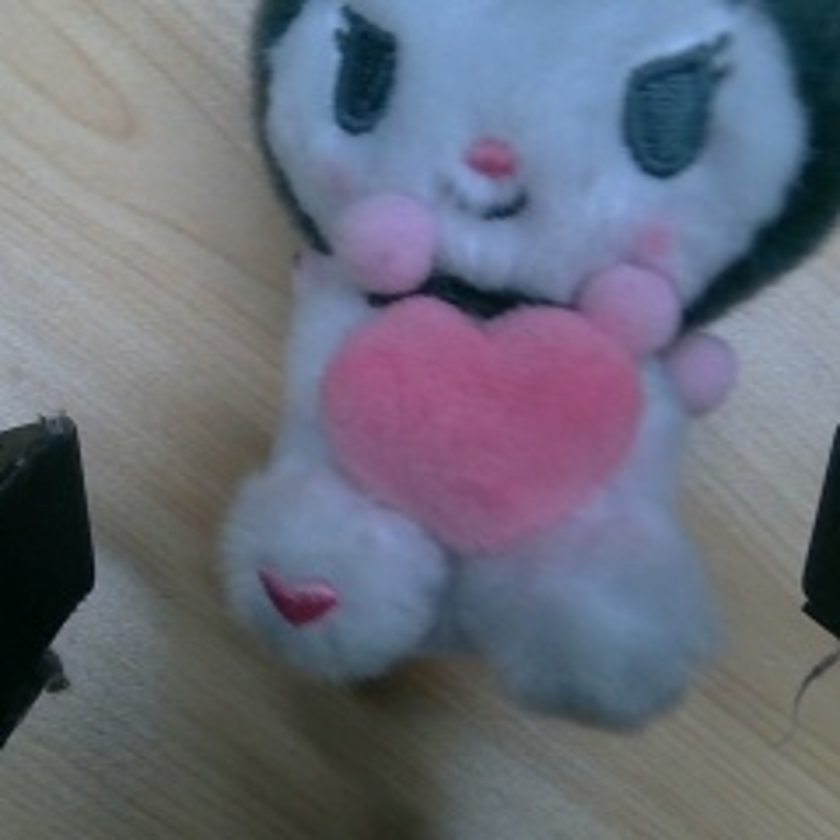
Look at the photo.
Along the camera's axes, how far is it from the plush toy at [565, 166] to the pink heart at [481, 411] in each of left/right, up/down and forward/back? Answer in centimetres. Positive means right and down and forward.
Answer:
-0.8, 2.4, -0.2
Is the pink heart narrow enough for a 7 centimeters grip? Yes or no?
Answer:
yes
